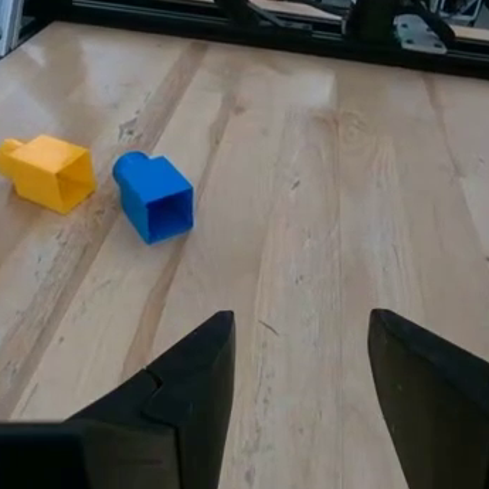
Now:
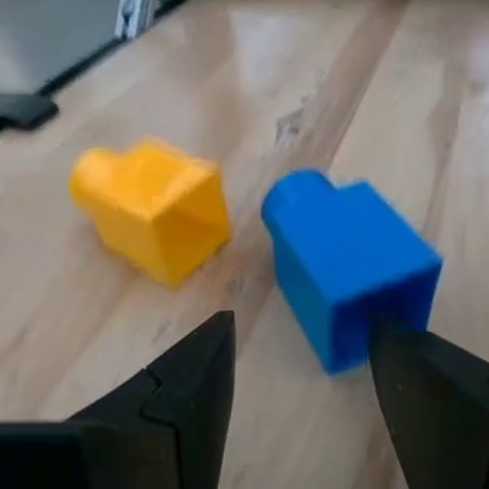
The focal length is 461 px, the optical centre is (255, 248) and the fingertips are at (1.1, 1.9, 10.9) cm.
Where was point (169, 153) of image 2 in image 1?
[57, 141]
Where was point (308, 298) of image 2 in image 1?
[137, 209]
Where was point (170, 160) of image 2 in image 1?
[60, 144]
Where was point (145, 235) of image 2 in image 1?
[51, 182]
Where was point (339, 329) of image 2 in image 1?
[150, 220]
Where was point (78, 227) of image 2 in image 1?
out of view
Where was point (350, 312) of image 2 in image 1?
[153, 207]
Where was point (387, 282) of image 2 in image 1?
[168, 195]
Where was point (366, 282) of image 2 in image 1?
[160, 196]
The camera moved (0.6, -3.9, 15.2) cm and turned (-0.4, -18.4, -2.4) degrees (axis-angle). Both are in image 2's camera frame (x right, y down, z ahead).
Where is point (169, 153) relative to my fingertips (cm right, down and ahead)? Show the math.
In image 1: (57, 141)
Lens distortion: small
Without the rotation = (57, 141) rotated by (0.4, 18.4, 2.4) degrees = (220, 141)
Disparity in x = 220 − 169 = 51 px
Pixels from centre = 220 − 255 = -35 px
Depth = (focal length × move right − pixels from centre × move ahead) ÷ disparity = (461 × 0.6 − (-35) × 15.2) ÷ 51 = (276.6 − (-532)) ÷ 51 = 808.6 ÷ 51 = 15.9 cm
Right of the camera = (x − centre x) × depth ÷ focal length = (169 − 255) × 15.9 ÷ 461 = -3.0 cm
Down from the camera = (y − centre y) × depth ÷ focal length = (153 − 248) × 15.9 ÷ 461 = -3.3 cm
Offset = (right, down, depth) − fingertips = (-3.0, -3.3, 15.9) − (1.1, 1.9, 10.9) = (-4.1, -5.2, 5.0) cm
Would closing now pinch that exact spot? no
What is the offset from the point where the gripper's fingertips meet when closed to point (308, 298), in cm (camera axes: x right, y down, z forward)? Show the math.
In image 1: (137, 209)
Lens distortion: small
Without the rotation = (137, 209) rotated by (0.4, 18.4, 2.4) degrees = (289, 205)
Disparity in y = 205 − 298 = -93 px
Pixels from centre = 205 − 248 = -43 px
Depth = (focal length × move down − pixels from centre × move ahead) ÷ disparity = (461 × (-3.9) − (-43) × 15.2) ÷ (-93) = (-1797.9 − (-653.6)) ÷ (-93) = -1144.3 ÷ (-93) = 12.3 cm
Right of the camera = (x − centre x) × depth ÷ focal length = (308 − 255) × 12.3 ÷ 461 = 1.4 cm
Down from the camera = (y − centre y) × depth ÷ focal length = (298 − 248) × 12.3 ÷ 461 = 1.3 cm
Offset = (right, down, depth) − fingertips = (1.4, 1.3, 12.3) − (1.1, 1.9, 10.9) = (0.3, -0.6, 1.4) cm
Would closing now pinch that exact spot? no
